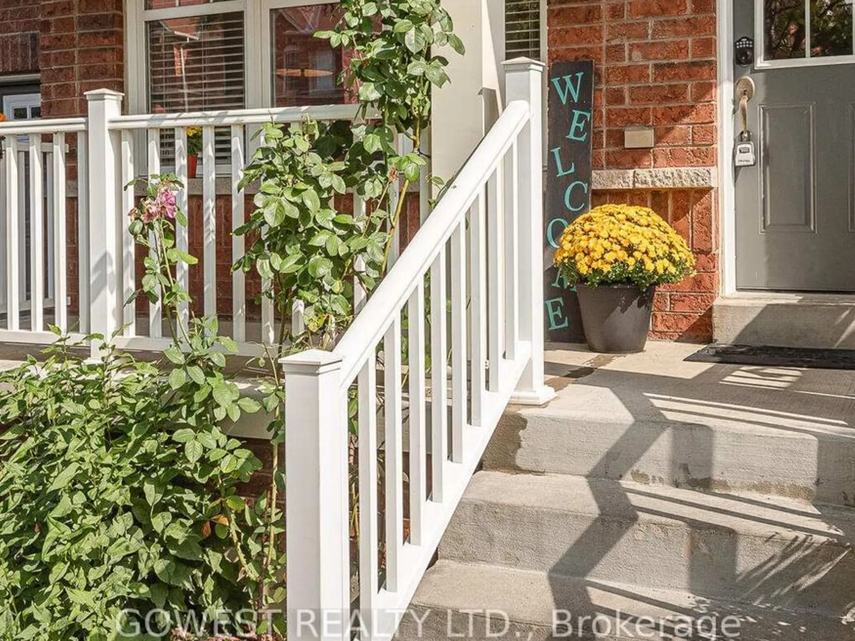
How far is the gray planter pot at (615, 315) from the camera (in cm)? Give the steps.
Edges: (575, 290), (654, 290)
Actual size ≈ 31.3 cm
Size in the image = 654 - 575 = 79 px
Focal length ≈ 1100 px
Distance = focal length * actual size / size in the image = 1100 * 31.3 / 79 = 435.8 cm
